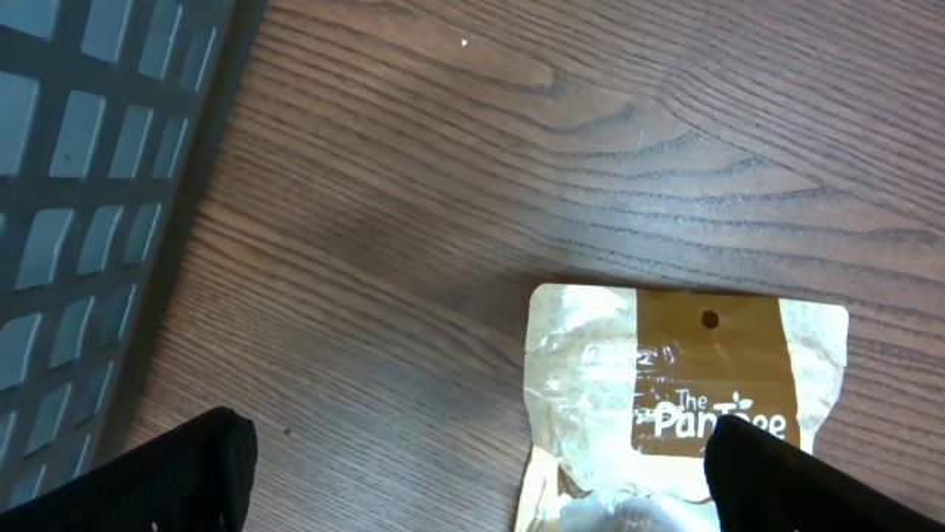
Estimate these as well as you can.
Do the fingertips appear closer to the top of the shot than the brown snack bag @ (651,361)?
No.
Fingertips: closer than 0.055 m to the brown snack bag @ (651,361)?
No.
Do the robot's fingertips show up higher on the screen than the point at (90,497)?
Yes.
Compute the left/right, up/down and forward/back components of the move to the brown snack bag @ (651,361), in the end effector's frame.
Right by 0.071 m, down by 0.044 m, forward by 0.082 m.
